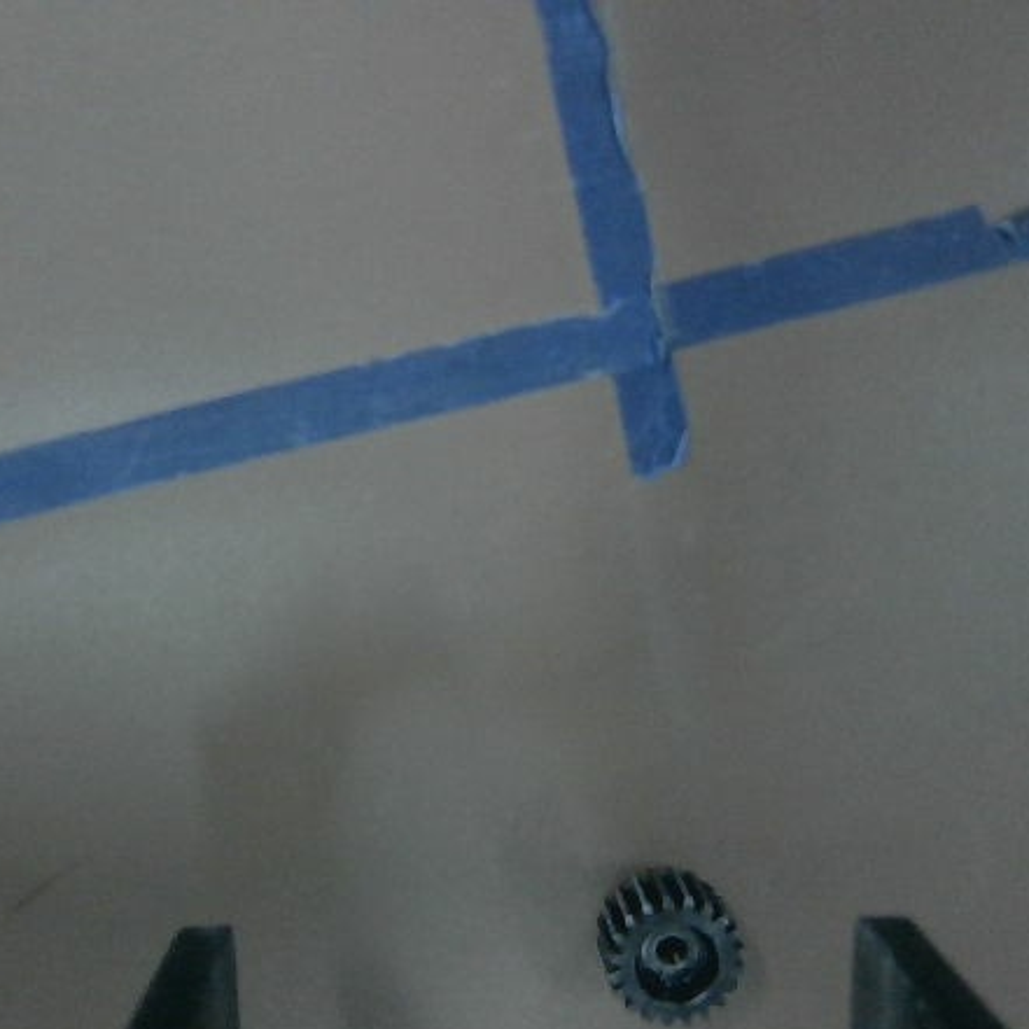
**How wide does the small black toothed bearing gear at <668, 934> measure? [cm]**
2.2 centimeters

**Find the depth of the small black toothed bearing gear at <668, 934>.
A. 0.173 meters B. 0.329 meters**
A

